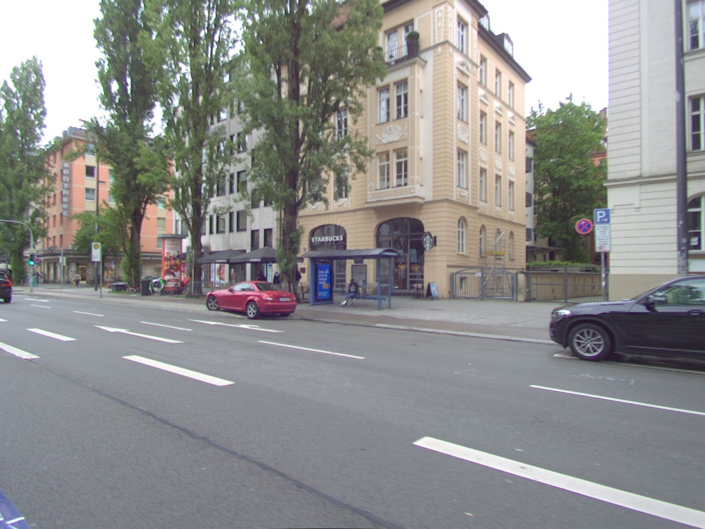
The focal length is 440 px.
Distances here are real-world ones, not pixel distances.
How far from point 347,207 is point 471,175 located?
8.13 meters

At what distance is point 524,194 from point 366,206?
17.6 metres

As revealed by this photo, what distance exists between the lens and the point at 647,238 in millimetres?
19286

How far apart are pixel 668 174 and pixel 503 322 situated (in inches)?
406

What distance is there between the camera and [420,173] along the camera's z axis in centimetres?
2610

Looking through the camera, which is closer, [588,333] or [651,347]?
[651,347]

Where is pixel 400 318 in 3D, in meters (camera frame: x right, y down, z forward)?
(1.75, 1.91, 16.09)

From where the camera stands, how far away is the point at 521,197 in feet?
123

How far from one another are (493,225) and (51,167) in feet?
173

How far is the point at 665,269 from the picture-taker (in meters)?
18.9

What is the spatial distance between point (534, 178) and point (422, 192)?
39.4 meters

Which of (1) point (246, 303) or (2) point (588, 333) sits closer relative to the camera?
(2) point (588, 333)

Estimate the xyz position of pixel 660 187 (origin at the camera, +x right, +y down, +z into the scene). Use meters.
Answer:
(12.80, -3.11, 19.06)

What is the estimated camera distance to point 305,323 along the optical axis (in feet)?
47.9

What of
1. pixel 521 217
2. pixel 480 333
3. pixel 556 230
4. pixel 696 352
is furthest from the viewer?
pixel 556 230

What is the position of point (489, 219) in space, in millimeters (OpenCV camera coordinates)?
(9836, -3145, 32196)

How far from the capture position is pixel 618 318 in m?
8.28

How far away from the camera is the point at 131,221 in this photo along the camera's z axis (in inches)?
1291

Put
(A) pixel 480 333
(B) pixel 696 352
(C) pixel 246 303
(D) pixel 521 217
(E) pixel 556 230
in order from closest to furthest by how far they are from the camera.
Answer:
(B) pixel 696 352
(A) pixel 480 333
(C) pixel 246 303
(D) pixel 521 217
(E) pixel 556 230

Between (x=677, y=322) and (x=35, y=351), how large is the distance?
11.5m

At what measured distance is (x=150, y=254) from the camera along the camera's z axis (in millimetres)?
61675

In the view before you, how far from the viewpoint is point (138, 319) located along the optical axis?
49.0ft

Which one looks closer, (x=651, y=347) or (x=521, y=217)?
(x=651, y=347)
